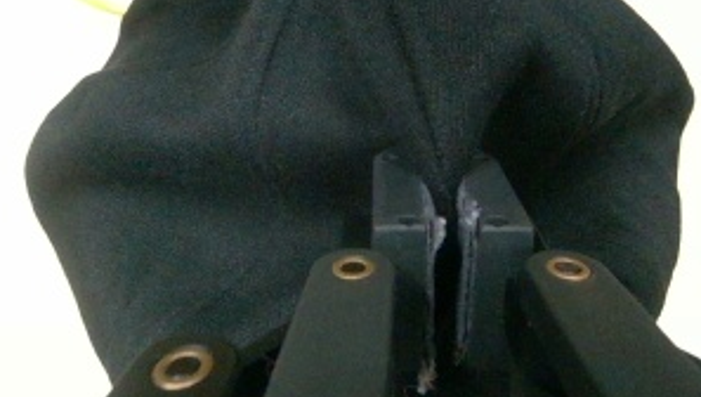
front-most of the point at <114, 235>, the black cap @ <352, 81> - The black cap @ <352, 81>.
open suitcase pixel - No open suitcase in this image.
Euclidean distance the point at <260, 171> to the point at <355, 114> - 2.5 centimeters.
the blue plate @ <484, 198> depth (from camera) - Can't see any blue plate.
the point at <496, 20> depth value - 11.3 centimeters.
